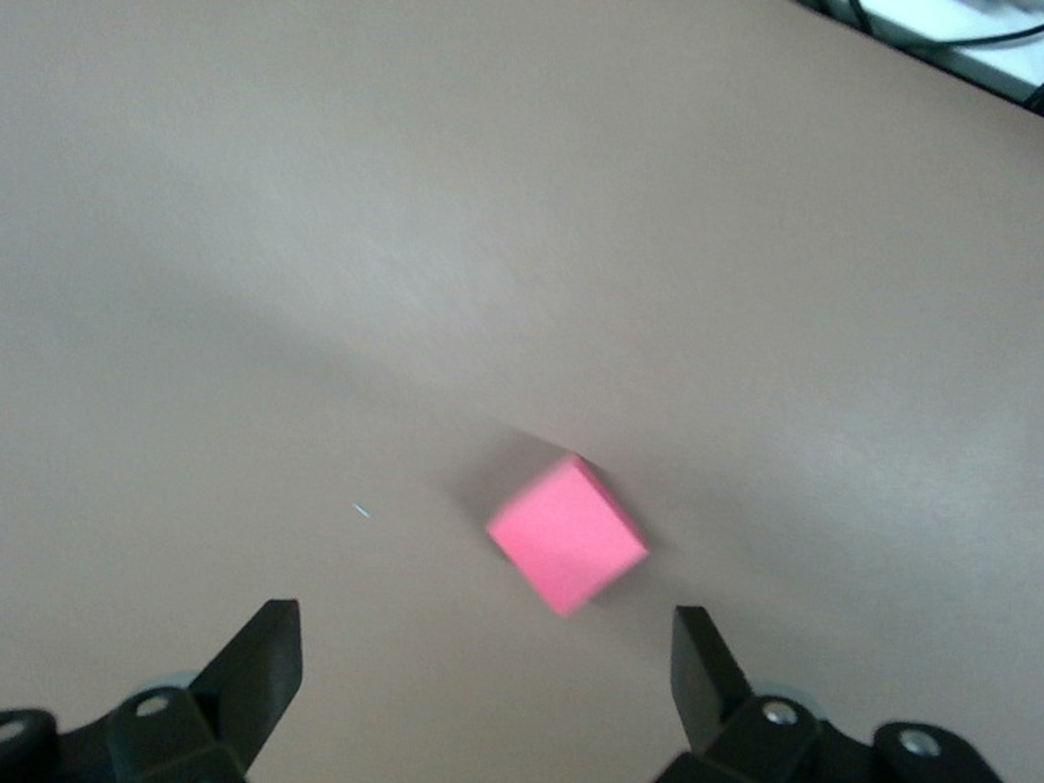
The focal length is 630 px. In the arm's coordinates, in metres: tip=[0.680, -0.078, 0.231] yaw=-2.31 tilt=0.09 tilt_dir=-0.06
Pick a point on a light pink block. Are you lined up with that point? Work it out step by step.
Light pink block: pixel (563, 530)
Going straight down, the gripper lands at: (528, 508)
Error right in the image ≈ 0.019 m
Error up in the image ≈ -0.013 m
Image right, in the arm's axes = (cos(yaw), sin(yaw)) = (cos(-2.31), sin(-2.31)) = (-0.674, -0.739)
Image up, in the arm's axes = (-sin(yaw), cos(yaw)) = (0.739, -0.674)
Move = error right × image right + error up × image up = 0.019 × (-0.674, -0.739) + (-0.013) × (0.739, -0.674) = (-0.022, -0.005) m
New position = tip + move = (0.680, -0.078) + (-0.022, -0.005) = (0.658, -0.083) m
Distance to move = √((-0.022)² + (-0.005)²) = 0.023 m
Lined up (within 0.02 m)? 0.023 ≥ 0.02, so no
